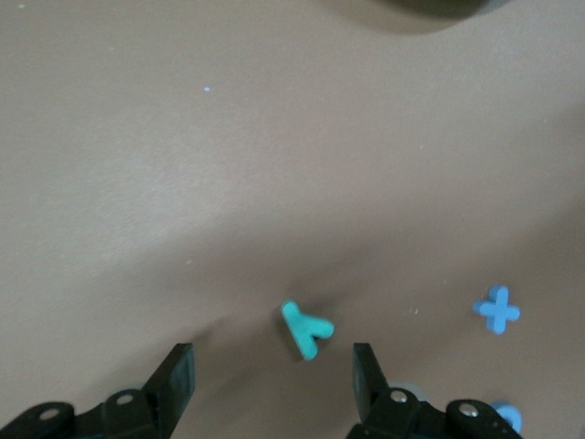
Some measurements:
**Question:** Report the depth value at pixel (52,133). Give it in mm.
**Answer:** I'd estimate 181 mm.

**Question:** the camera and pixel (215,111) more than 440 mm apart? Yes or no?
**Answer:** No

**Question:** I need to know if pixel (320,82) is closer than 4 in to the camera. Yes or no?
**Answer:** No

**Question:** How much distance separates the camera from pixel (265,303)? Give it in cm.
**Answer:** I'd estimate 20.2 cm.

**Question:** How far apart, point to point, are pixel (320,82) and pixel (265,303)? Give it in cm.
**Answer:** My estimate is 13.3 cm.

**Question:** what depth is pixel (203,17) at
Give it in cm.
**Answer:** It's 19.7 cm away.

